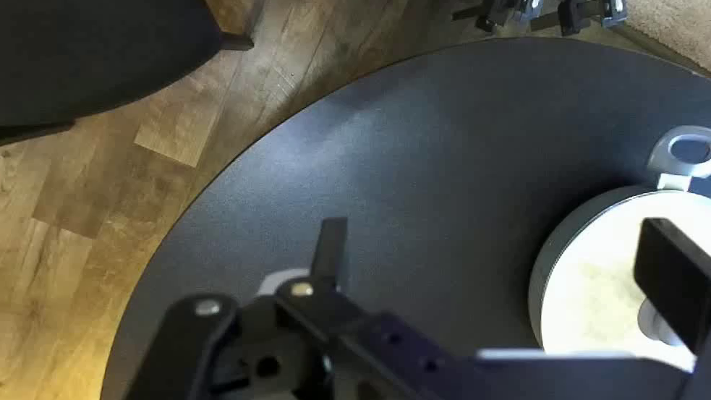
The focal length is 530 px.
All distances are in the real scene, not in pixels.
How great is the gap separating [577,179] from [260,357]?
0.579 metres

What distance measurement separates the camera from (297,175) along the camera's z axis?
23.48 inches

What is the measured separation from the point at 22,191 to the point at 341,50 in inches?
35.06

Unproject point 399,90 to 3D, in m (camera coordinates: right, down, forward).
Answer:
(0.049, -0.120, 0.580)

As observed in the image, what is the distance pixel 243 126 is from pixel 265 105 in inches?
3.20

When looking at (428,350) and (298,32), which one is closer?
(428,350)

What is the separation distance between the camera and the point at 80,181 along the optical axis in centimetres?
143.0

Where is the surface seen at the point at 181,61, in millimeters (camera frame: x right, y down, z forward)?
(-262, -212, 825)

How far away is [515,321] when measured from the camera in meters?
0.658

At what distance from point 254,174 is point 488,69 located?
28.4 centimetres

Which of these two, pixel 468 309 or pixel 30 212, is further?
pixel 30 212

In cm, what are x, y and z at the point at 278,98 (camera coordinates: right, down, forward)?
(-19.8, -26.4, 139.6)

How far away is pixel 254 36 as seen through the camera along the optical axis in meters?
1.351

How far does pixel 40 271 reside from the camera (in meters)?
1.497

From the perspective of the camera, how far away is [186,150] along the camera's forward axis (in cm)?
142.2

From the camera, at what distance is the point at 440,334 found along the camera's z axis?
25.81 inches

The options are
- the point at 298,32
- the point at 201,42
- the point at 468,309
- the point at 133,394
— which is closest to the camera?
the point at 133,394

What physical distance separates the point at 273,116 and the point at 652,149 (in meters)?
0.994

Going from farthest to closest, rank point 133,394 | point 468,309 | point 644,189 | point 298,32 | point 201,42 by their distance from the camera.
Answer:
point 298,32, point 201,42, point 468,309, point 644,189, point 133,394

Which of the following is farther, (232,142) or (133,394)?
(232,142)

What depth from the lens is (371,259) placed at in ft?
2.050

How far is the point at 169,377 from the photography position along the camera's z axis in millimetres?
91

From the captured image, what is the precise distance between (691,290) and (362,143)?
478mm
